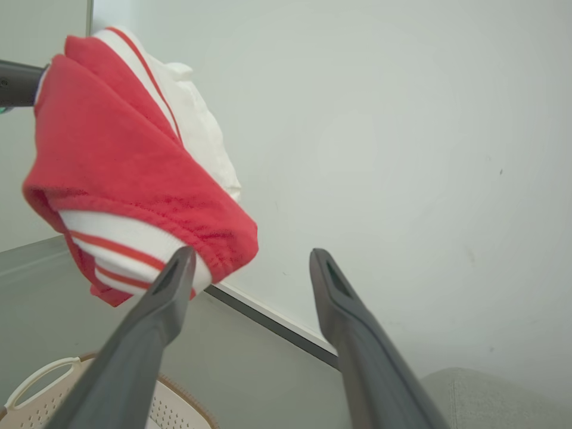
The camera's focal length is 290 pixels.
Could you estimate how far the spot at pixel (138, 381) is from the camera? A rough figure will do.
Around 6 centimetres.
What distance separates the spot at pixel (407, 211) from the camera? A rough figure will do.
Close to 63 centimetres.
What distance is the spot at pixel (295, 115) from the camera at? A rough figure will do.
It's 70 centimetres away.
Estimate depth: the spot at pixel (345, 182). A rough figure will do.
Somewhere near 68 centimetres.
